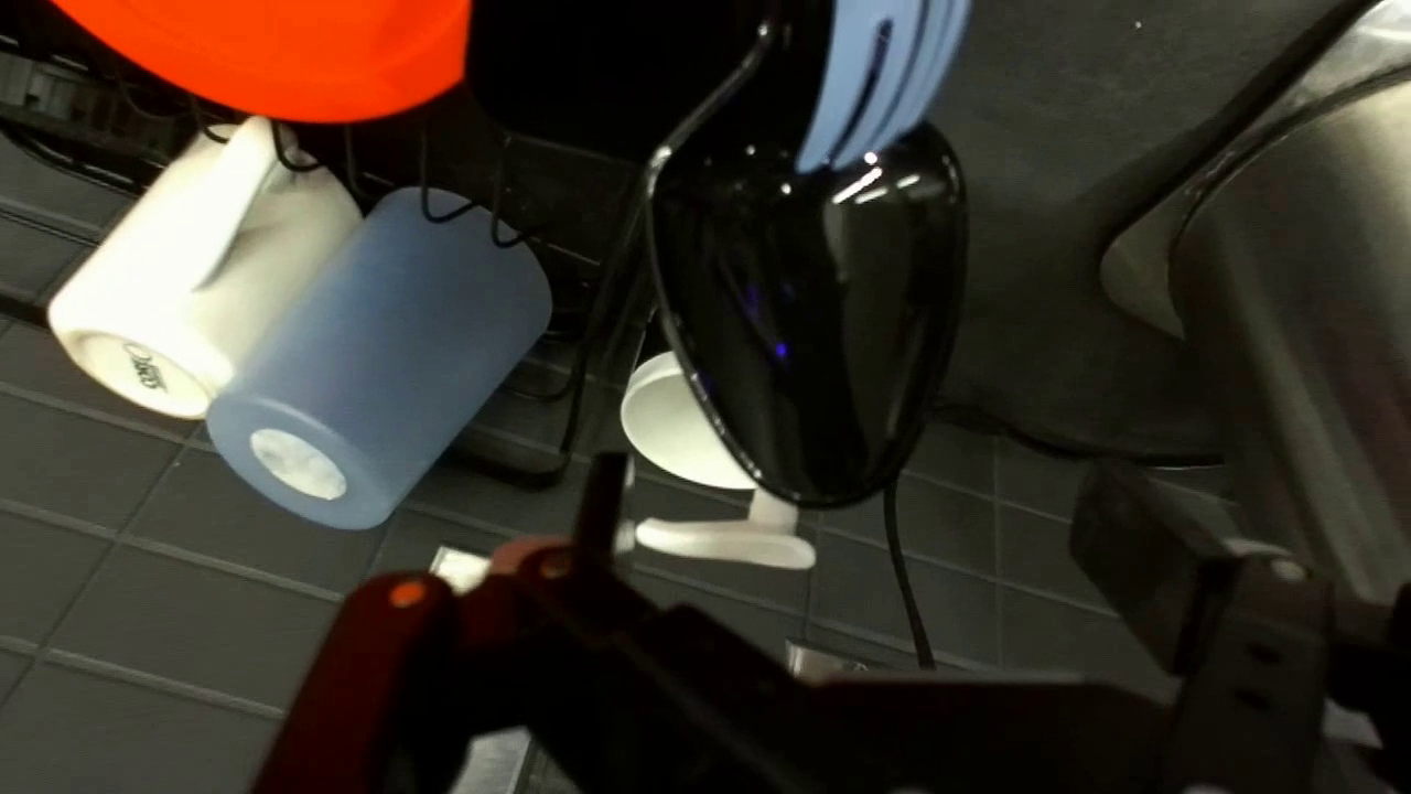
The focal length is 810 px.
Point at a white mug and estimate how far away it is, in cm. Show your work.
Position in the image: (167, 309)
Opposite edges: (105, 386), (298, 147)
Size in the image = sqrt((298 - 105)**2 + (386 - 147)**2) = 307 px
True size ~ 11.6 cm
Depth = focal length * true size / size in the image = 810 * 11.6 / 307 = 30.6 cm
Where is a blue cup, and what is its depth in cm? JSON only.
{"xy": [386, 353], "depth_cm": 29.2}
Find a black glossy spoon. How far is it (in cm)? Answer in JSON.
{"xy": [816, 332], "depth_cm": 12.9}
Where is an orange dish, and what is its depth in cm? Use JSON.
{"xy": [299, 55], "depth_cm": 24.6}
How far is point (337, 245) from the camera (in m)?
0.327
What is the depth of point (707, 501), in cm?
40.2
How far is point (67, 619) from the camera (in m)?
0.305
